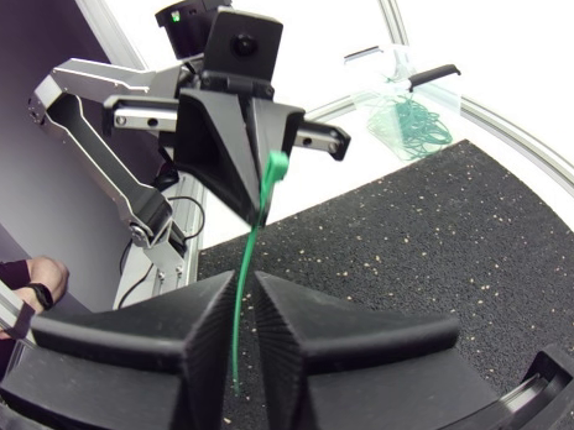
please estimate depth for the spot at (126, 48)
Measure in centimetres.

Approximately 53.1 centimetres.

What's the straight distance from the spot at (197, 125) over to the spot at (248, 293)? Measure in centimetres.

Approximately 32.0 centimetres.

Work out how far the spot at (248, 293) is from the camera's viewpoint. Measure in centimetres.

Approximately 41.3 centimetres.

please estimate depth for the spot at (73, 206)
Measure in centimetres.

Approximately 135.2 centimetres.

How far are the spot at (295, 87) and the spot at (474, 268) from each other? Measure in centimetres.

Approximately 65.1 centimetres.

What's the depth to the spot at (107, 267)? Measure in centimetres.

Approximately 149.4 centimetres.

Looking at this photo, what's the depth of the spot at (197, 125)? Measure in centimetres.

Approximately 14.1 centimetres.

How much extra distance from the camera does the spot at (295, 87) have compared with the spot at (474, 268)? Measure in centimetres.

Approximately 43.8 centimetres.

